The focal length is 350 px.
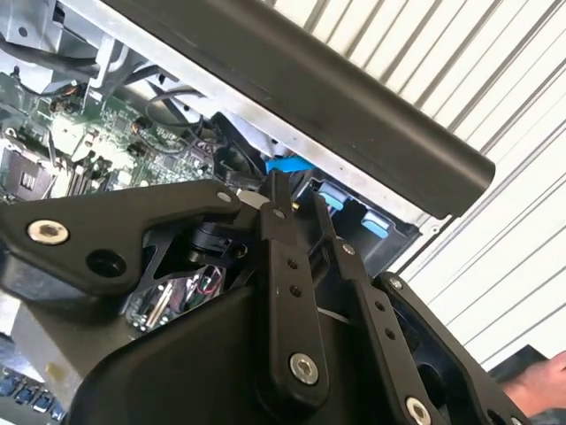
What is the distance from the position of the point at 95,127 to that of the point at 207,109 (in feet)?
0.566

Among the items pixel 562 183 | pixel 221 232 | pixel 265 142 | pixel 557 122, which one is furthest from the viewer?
pixel 562 183

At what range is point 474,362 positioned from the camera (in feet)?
0.303

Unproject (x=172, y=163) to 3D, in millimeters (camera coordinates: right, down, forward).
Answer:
(-111, -48, 356)

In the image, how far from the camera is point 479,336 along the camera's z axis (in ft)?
1.390

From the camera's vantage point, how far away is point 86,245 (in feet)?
0.228

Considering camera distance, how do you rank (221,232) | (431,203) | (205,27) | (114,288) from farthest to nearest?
(431,203) → (205,27) → (221,232) → (114,288)

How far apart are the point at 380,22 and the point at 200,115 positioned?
17.3cm

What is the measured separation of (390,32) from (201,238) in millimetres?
263

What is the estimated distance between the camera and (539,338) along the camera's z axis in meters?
0.536

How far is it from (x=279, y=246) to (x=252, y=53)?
0.106m

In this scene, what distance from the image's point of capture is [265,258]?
0.305ft

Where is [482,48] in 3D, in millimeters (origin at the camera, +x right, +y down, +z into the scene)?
(164, -133, 283)

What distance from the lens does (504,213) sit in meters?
0.348

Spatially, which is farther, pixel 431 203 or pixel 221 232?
pixel 431 203

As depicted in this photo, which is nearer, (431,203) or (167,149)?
(431,203)

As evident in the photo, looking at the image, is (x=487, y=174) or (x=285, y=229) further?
(x=487, y=174)

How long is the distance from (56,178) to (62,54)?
183 mm

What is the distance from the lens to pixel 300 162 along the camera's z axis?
0.619ft

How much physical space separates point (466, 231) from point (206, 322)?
0.358 meters

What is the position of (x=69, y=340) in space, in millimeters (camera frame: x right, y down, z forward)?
(-39, 24, 63)

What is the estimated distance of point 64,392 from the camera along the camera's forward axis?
0.204 ft

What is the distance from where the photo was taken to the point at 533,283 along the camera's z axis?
0.379 m
